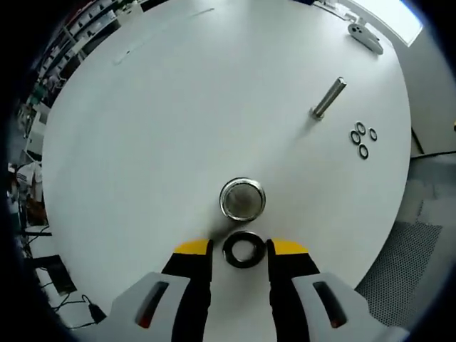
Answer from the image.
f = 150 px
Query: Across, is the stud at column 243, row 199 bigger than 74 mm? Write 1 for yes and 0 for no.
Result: 0
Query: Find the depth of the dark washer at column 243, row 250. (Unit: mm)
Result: 125 mm, roughly.
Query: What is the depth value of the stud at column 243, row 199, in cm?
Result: Close to 13.1 cm.
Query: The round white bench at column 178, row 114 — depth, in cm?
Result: That's 14.9 cm.
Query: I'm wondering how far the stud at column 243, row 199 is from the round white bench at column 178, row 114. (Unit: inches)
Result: About 4.5 in, straight-line.
